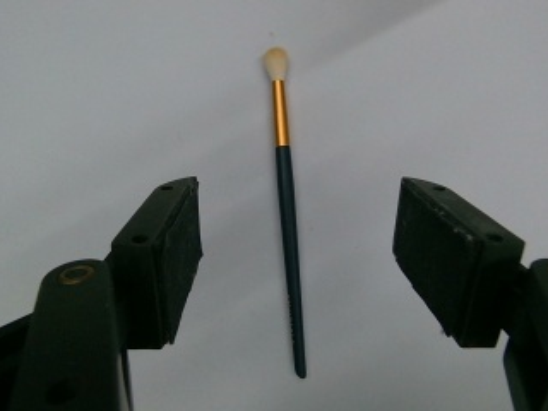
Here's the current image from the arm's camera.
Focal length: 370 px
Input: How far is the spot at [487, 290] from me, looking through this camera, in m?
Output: Approx. 0.075 meters
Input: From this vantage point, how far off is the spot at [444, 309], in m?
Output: Approx. 0.084 meters
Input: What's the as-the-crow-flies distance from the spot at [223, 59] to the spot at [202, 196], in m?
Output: Approx. 0.074 meters
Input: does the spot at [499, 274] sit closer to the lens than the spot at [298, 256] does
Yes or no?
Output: Yes
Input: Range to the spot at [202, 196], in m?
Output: Approx. 0.182 meters
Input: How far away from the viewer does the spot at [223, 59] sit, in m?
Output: Approx. 0.194 meters
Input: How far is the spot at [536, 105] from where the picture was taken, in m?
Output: Approx. 0.189 meters
